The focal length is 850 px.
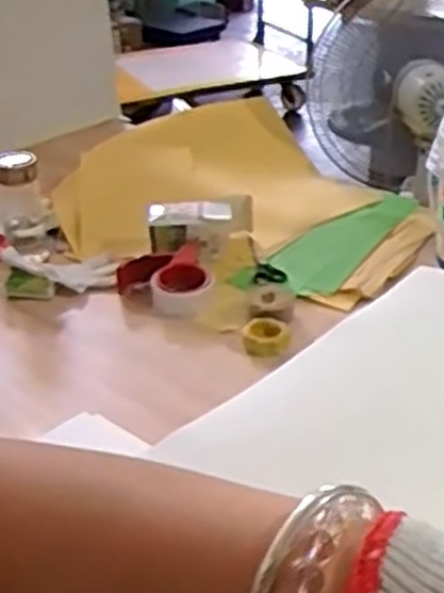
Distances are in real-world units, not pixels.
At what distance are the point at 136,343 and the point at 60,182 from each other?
19.59 inches

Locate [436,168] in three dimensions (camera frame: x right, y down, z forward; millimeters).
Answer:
(317, -190, 1251)

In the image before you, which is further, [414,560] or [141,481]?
[141,481]

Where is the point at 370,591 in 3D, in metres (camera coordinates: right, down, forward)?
(0.039, 0.078, 0.223)

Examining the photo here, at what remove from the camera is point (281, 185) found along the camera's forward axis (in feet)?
5.377

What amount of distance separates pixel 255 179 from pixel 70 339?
0.547 metres

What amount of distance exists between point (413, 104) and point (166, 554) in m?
1.390

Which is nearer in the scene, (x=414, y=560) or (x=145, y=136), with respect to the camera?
(x=414, y=560)

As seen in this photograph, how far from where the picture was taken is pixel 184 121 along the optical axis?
161.8 cm

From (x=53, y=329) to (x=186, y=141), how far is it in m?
0.499

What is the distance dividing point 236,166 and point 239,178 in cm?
2.3

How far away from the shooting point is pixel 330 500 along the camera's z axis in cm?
24.7

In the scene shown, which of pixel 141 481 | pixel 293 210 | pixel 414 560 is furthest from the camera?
pixel 293 210

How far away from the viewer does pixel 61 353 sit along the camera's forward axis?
4.206 feet

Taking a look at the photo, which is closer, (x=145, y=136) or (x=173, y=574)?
(x=173, y=574)

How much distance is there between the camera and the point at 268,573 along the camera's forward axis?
23.7cm

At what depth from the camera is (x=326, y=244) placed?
1464 mm

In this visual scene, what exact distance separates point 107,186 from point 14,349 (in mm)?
419

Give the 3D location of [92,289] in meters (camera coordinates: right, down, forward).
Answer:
(-0.203, -0.012, 1.353)

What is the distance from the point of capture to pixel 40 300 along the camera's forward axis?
1328mm

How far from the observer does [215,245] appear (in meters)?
1.416

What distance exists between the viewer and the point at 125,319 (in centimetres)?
129.4

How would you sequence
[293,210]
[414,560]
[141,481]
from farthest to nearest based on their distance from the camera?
1. [293,210]
2. [141,481]
3. [414,560]
